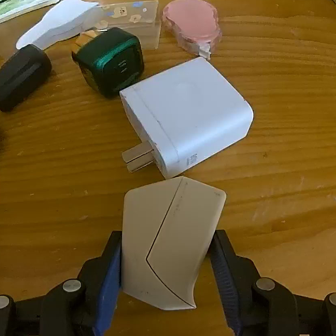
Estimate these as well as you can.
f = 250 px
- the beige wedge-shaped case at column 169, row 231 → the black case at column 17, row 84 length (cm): 15.7
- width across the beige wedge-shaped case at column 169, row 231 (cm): 3.7
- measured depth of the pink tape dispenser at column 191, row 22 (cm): 17.5
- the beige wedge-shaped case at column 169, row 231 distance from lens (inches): 4.0
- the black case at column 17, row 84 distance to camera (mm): 156
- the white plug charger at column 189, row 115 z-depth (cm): 12.0
